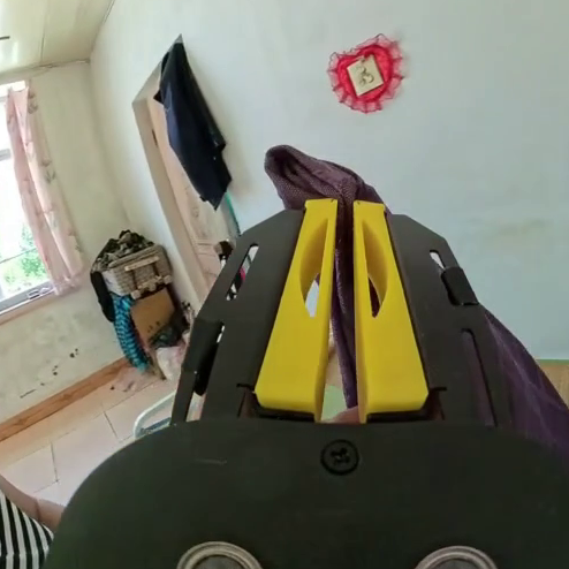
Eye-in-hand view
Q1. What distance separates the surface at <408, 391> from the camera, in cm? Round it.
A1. 6 cm

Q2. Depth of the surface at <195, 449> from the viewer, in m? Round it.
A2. 0.06 m

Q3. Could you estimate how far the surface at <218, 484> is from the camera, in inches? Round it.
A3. 2 in

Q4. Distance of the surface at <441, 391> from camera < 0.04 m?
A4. no

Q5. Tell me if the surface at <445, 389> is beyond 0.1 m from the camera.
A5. no

